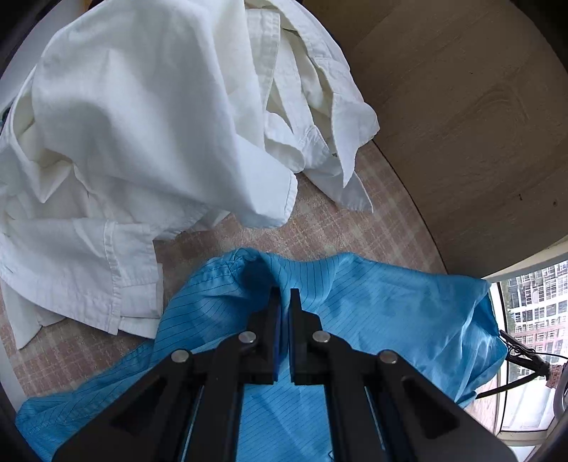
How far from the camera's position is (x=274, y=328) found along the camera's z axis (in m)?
0.087

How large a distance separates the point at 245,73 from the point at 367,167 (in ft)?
0.648

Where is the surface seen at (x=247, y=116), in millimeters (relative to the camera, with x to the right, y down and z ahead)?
(-19, -64, 104)

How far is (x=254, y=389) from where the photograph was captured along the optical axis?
0.429 ft

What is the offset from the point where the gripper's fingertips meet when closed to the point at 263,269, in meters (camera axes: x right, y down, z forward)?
(-0.014, -0.017, 0.004)

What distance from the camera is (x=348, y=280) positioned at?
0.611 ft

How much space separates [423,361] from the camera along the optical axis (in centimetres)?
18.1

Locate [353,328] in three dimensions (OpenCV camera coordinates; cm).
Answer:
(6.0, 8.0, 17.3)

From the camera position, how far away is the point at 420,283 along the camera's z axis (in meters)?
0.214

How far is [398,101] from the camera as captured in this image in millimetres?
221

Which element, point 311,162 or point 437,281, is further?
point 437,281

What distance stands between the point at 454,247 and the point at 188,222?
32.6 cm

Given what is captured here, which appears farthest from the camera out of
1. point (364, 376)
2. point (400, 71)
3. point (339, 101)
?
point (400, 71)

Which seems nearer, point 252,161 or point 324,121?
point 252,161

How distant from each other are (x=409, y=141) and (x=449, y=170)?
0.216 feet

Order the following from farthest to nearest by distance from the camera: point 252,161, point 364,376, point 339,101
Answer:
point 339,101 > point 252,161 > point 364,376

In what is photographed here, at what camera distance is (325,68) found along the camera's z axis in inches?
5.01

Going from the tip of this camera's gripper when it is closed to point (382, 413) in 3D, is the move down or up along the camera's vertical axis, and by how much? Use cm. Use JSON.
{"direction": "down", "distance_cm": 1.9}

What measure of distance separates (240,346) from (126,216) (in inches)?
4.05

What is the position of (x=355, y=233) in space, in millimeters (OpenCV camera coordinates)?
(69, -3, 205)

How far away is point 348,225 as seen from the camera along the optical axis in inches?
8.10

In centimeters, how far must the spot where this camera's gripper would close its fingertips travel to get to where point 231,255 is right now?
4.3

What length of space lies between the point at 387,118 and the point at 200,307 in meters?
0.307

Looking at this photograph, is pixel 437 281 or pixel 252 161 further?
pixel 437 281

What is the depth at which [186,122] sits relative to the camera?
7.7cm

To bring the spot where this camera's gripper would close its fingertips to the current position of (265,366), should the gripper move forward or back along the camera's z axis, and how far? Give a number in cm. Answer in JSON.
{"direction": "back", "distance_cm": 6.2}

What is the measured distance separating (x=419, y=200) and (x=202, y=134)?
284mm
